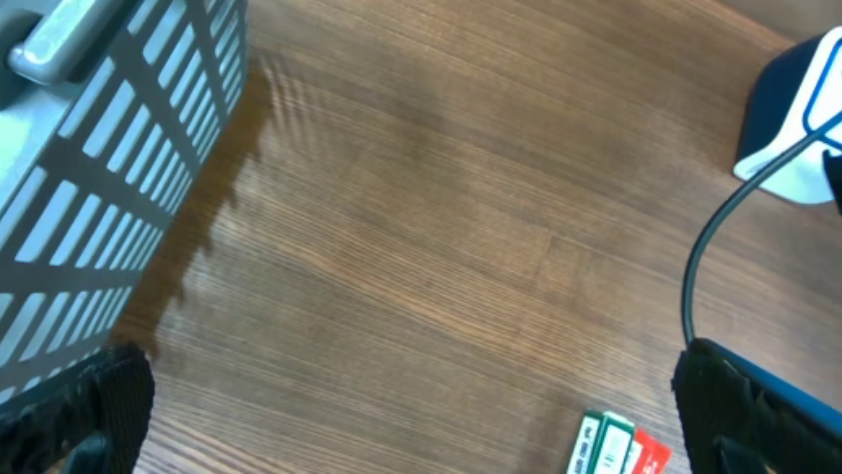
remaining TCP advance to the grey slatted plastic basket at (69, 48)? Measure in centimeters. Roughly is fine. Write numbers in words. five centimetres
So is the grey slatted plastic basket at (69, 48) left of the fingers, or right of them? left
